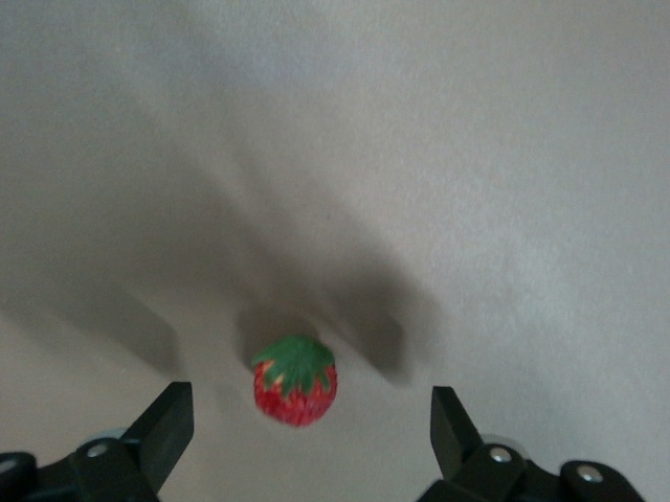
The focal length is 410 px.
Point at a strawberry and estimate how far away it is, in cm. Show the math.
Location: (296, 375)
Endpoints: (292, 336), (298, 425)
Span in the image = √((298 - 292)² + (425 - 336)²) = 89 px
Actual span ≈ 3.2 cm
Depth = focal length · actual span / span in the image = 410 · 3.2 / 89 = 14.7 cm
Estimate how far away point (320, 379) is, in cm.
14.2
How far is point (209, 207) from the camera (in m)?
0.145
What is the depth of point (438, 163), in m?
0.141
